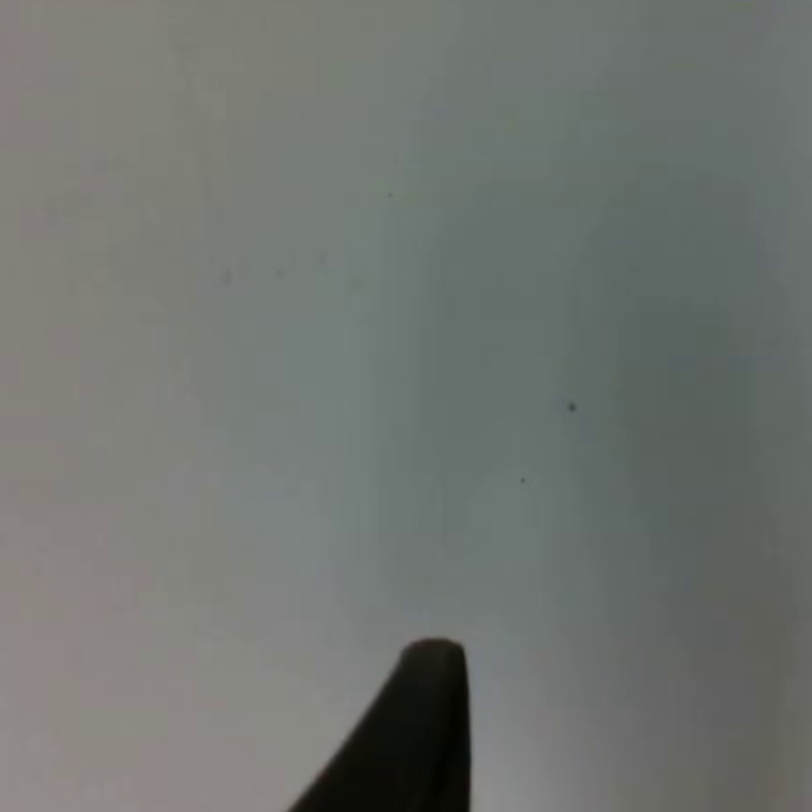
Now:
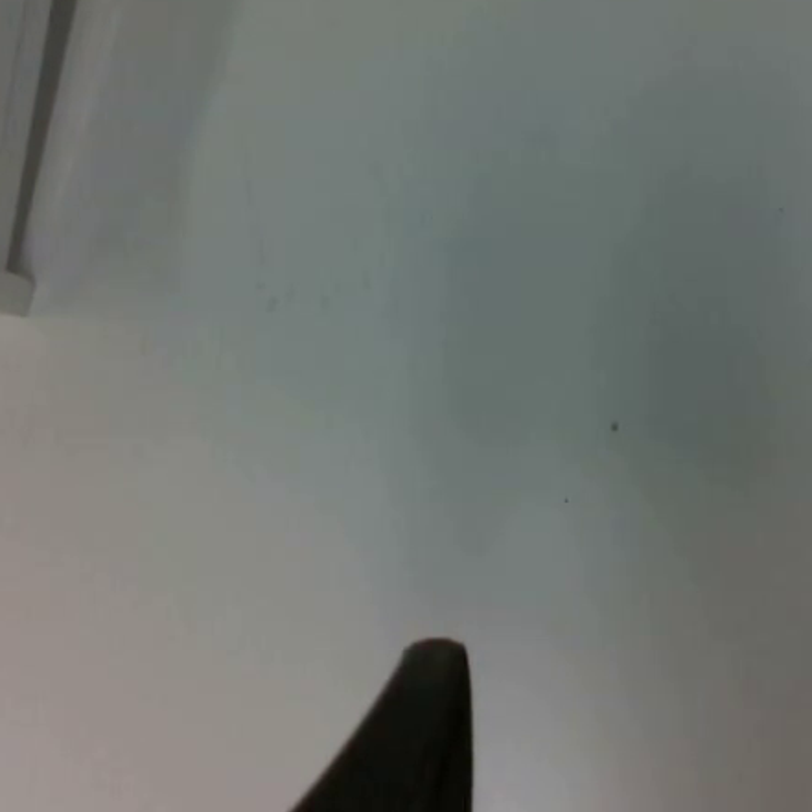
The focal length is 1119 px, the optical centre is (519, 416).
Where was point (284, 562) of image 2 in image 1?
[233, 539]
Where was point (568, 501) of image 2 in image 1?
[522, 480]
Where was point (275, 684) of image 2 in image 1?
[222, 661]
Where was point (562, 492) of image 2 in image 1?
[516, 471]
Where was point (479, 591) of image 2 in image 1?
[431, 570]
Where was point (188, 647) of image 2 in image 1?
[133, 624]
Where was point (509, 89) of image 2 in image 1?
[468, 62]
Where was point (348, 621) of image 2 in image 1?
[298, 599]
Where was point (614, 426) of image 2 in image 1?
[569, 405]
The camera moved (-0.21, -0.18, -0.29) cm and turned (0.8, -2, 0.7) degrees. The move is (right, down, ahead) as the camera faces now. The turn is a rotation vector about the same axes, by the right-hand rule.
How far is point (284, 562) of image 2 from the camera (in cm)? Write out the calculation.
Match in image 1: (233, 539)
Lens distortion: small
Corrected for the turn = (233, 539) rotated by (-0.8, 2, -0.7) degrees = (275, 557)
Shift in x = 275 - 284 = -9 px, too small to triangulate
Depth ≈ 34.1 cm
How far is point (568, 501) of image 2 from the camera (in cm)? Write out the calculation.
Match in image 1: (522, 480)
Lens distortion: small
Corrected for the turn = (522, 480) rotated by (-0.8, 2, -0.7) degrees = (562, 495)
Shift in x = 562 - 568 = -6 px, too small to triangulate
Depth ≈ 34.0 cm
